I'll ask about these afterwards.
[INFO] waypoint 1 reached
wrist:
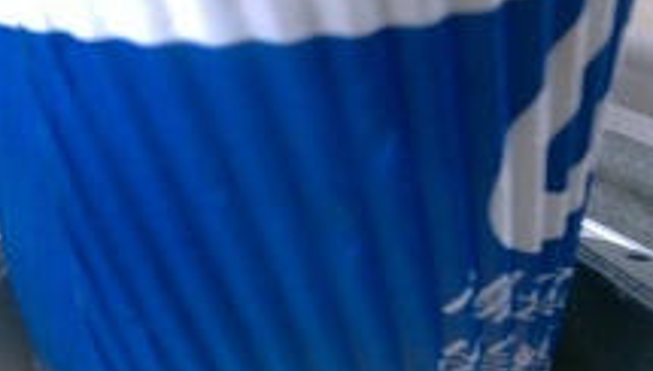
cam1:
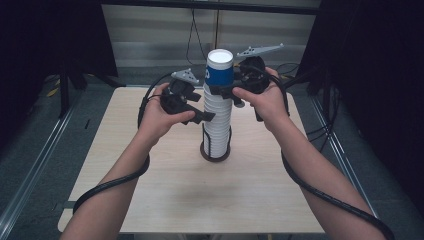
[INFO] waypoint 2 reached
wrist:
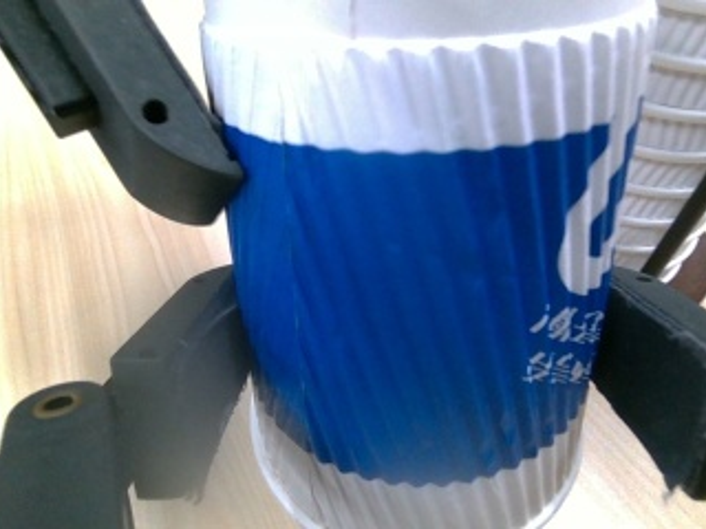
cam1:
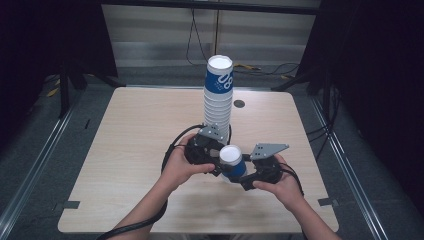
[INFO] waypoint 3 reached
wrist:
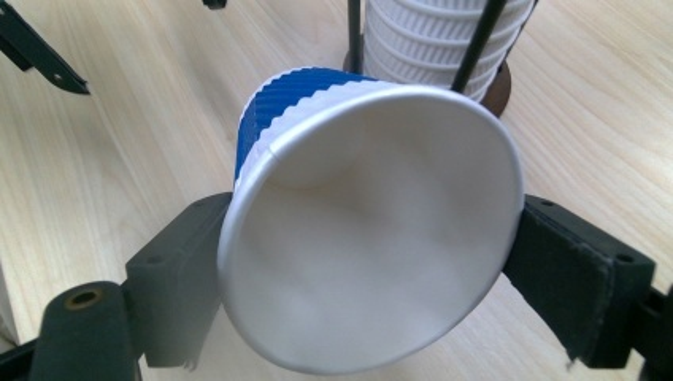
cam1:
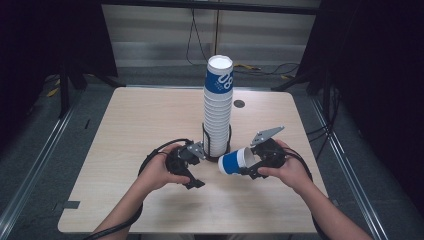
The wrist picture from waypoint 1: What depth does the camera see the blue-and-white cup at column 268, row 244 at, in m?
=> About 0.051 meters.
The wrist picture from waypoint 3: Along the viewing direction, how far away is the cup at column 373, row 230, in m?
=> About 0.128 meters.
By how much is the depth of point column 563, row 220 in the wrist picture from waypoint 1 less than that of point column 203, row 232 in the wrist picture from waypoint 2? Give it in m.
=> 0.200 meters.
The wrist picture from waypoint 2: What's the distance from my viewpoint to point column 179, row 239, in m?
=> About 0.261 meters.
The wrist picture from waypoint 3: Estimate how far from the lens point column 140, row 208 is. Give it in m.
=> About 0.207 meters.
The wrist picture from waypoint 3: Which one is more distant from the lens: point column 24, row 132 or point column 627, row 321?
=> Point column 24, row 132.
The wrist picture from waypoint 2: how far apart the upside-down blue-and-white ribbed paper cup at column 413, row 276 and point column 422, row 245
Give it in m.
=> About 0.004 meters.
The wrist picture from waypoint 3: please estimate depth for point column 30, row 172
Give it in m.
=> About 0.219 meters.
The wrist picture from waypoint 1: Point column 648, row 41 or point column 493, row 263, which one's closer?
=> Point column 493, row 263.
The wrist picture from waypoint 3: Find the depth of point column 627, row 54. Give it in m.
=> About 0.234 meters.
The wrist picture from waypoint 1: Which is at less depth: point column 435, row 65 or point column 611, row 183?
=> Point column 435, row 65.
